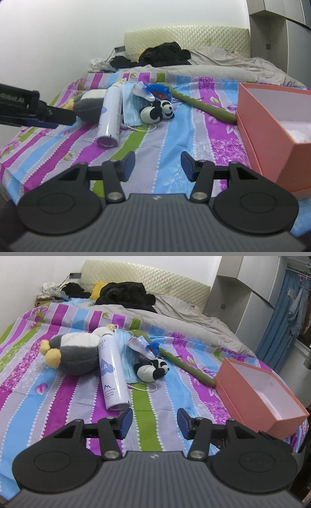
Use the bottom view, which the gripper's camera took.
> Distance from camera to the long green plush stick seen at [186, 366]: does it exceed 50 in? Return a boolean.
false
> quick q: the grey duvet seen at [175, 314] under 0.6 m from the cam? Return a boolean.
false
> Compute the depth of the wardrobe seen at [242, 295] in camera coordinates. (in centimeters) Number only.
168.1
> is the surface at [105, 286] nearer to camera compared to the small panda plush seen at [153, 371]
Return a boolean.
false
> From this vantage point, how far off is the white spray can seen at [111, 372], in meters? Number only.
0.341
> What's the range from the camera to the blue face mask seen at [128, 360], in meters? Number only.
0.462
